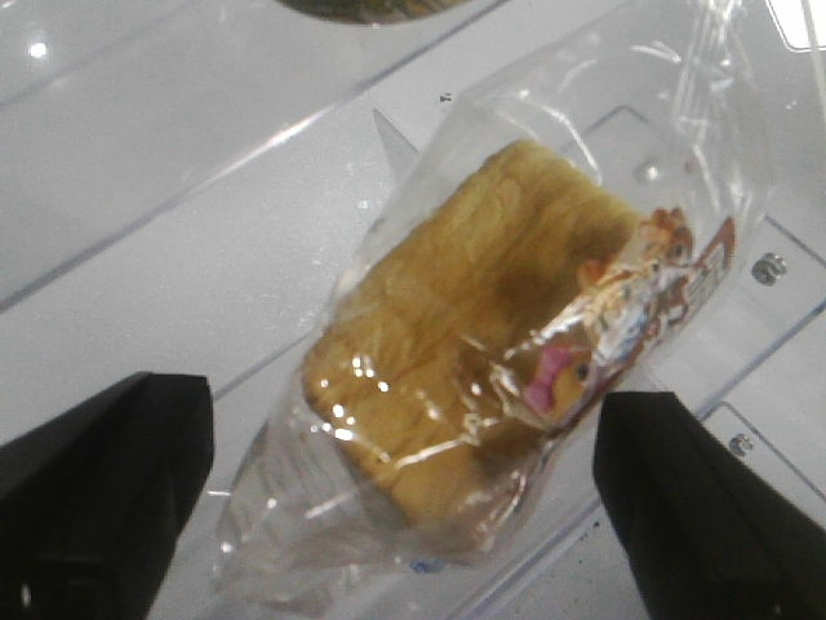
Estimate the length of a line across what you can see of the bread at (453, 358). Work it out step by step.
Physical size ≈ 7.8 cm
Edges: (377, 483), (572, 167)
Size in pixels = √((572 - 377)² + (483 - 167)²) = 371 px
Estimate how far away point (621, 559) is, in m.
0.255
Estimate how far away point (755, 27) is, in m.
0.381
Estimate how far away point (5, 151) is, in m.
0.380
